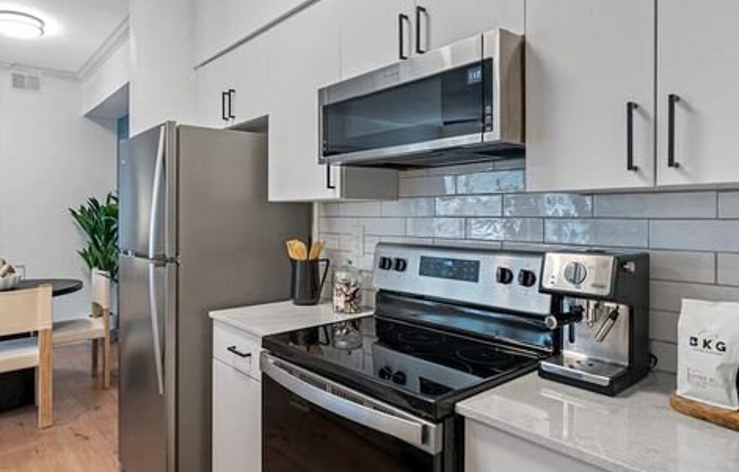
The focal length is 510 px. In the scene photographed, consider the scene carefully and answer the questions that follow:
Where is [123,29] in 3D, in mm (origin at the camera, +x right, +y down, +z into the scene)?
(-1970, -1655, 3820)

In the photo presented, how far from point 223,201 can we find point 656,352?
1.60 m

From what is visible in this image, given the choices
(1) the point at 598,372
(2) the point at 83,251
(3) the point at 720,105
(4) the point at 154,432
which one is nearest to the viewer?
(3) the point at 720,105

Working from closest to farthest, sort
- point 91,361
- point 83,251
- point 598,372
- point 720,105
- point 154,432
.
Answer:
point 720,105 < point 598,372 < point 154,432 < point 91,361 < point 83,251

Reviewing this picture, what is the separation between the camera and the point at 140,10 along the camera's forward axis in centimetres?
260

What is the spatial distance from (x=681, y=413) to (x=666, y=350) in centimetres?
29

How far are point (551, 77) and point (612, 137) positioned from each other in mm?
211

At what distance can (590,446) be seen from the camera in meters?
0.98

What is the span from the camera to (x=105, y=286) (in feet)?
12.3

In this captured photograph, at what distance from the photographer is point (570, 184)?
1252 mm

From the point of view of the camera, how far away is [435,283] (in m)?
1.83

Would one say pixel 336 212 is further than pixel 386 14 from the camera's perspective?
Yes

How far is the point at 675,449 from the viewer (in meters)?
0.98

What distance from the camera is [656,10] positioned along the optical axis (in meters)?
1.09

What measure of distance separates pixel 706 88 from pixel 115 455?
304cm

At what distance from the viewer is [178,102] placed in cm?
275

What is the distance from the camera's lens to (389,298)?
6.55 ft

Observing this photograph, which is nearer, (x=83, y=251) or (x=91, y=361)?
(x=91, y=361)

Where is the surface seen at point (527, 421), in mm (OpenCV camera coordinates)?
(310, 366, 1078)

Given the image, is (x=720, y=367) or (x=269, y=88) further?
(x=269, y=88)

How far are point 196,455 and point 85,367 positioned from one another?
273cm

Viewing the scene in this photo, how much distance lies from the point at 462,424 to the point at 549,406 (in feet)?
0.62

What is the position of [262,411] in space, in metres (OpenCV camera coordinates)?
(-0.36, 0.58, 1.71)
